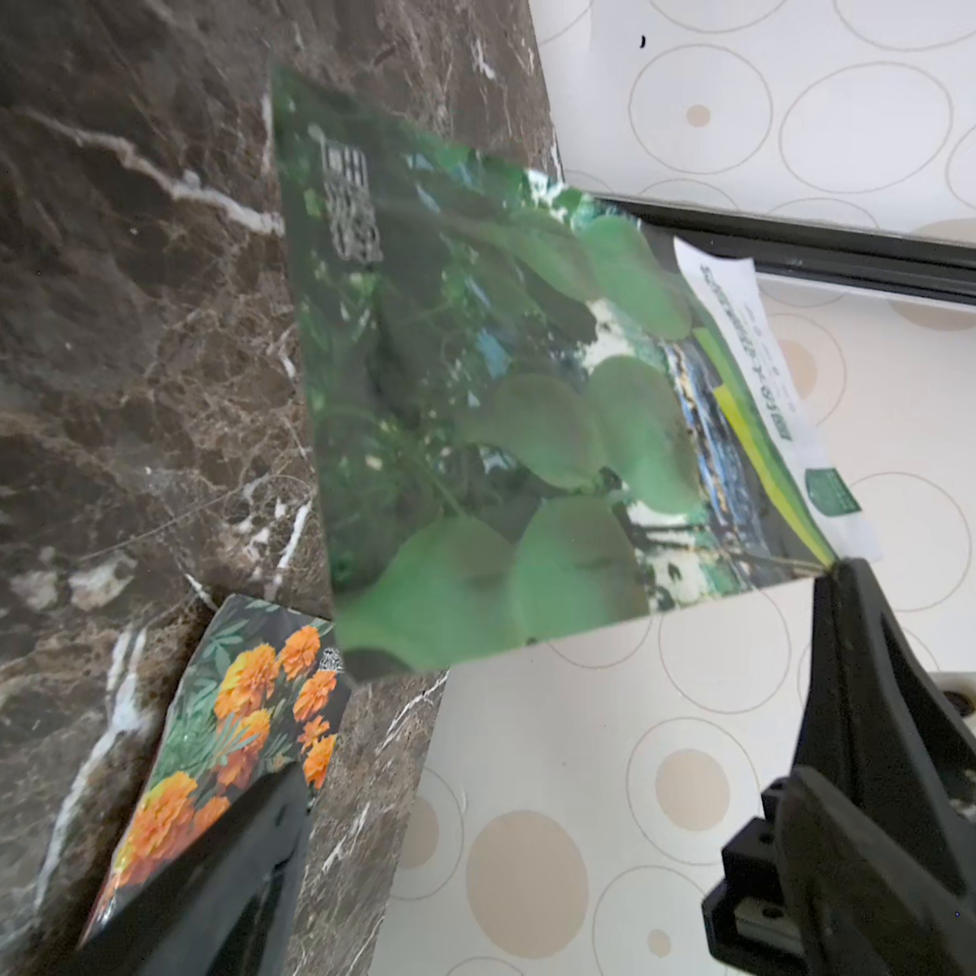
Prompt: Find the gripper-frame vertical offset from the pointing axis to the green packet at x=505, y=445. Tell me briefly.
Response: About 5 cm up.

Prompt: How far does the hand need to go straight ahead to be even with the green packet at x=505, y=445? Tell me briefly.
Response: Roughly 4 cm ahead of the tips.

